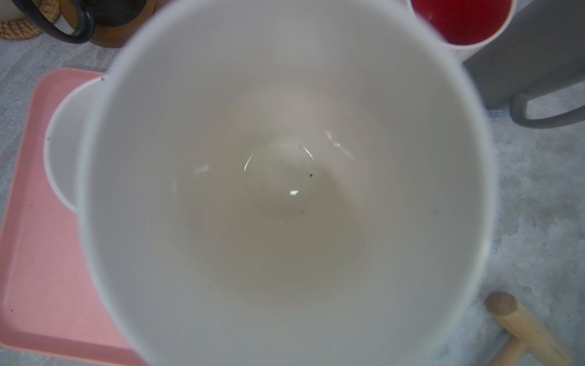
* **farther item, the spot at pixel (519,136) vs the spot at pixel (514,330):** spot at pixel (519,136)
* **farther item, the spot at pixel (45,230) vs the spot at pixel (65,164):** spot at pixel (45,230)
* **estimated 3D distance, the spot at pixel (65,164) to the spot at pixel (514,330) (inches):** 16.2
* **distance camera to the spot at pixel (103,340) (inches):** 8.4
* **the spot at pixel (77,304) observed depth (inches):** 8.5
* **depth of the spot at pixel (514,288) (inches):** 9.1
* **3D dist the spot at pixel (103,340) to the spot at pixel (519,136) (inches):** 20.2
